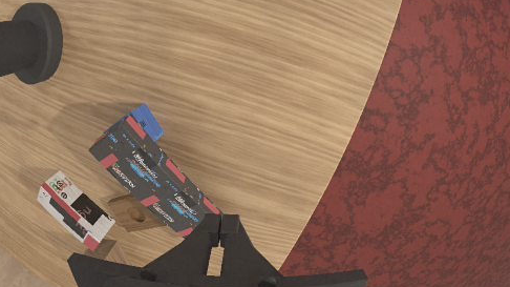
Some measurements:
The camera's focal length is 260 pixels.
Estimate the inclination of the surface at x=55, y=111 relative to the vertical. 90 deg.
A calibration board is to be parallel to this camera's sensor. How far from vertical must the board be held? 66 deg.
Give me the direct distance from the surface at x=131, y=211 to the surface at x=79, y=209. 68 mm.
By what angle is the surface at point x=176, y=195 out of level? 12 deg.
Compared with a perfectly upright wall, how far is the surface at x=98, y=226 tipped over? 0 deg.
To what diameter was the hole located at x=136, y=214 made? 23 mm.
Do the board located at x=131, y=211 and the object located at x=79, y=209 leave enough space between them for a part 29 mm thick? No.
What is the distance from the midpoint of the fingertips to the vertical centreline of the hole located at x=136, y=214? 161 mm.
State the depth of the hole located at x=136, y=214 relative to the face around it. 5 mm.
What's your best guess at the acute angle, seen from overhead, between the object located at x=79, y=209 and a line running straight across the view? 43 deg.
